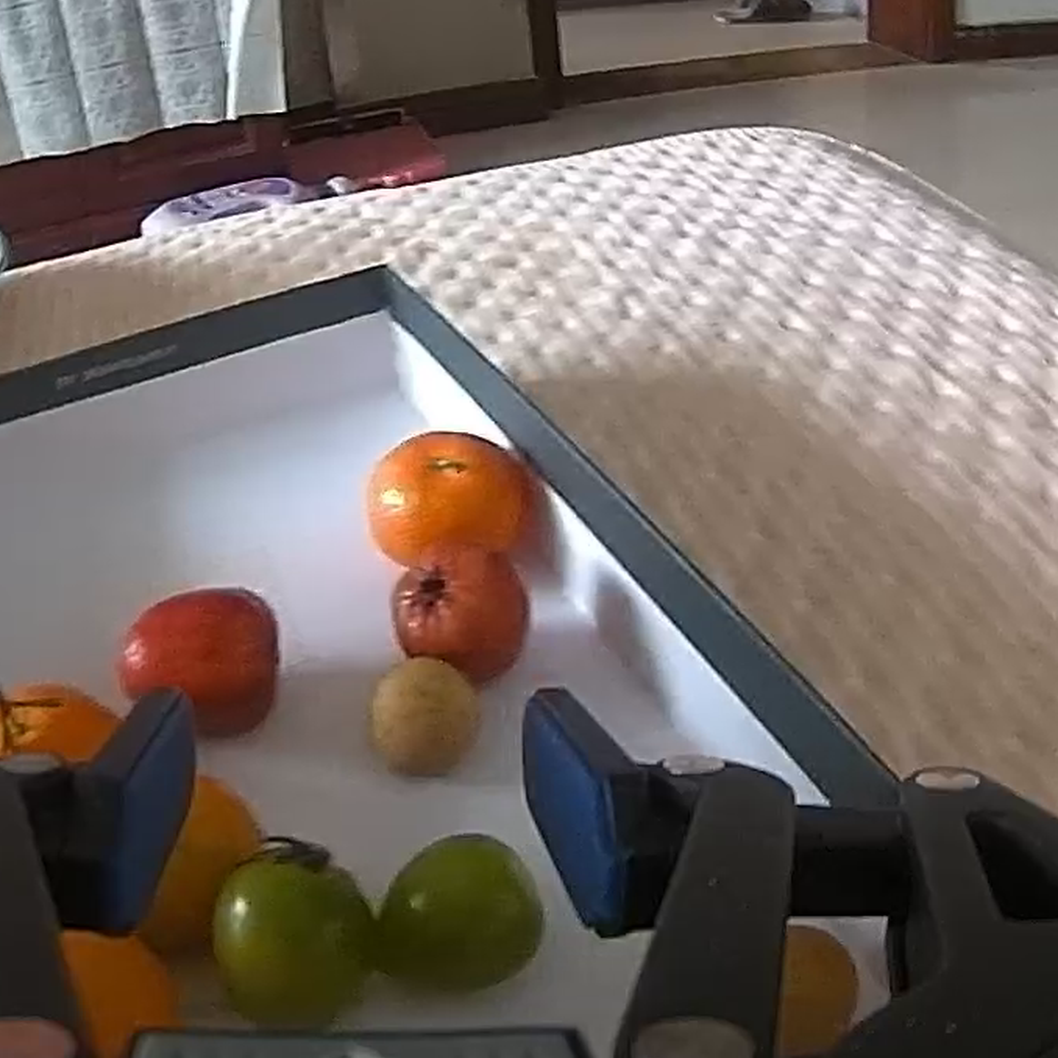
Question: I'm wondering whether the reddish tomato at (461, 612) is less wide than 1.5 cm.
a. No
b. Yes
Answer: a.

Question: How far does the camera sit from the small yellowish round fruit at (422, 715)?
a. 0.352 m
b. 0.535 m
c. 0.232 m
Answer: c.

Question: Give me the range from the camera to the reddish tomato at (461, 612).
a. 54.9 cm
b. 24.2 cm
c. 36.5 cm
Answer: b.

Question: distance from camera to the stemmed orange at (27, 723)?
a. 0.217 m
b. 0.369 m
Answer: a.

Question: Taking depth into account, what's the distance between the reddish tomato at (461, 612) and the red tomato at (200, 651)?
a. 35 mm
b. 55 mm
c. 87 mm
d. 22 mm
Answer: b.

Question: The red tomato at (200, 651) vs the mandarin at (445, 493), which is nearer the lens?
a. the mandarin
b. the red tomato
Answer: b.

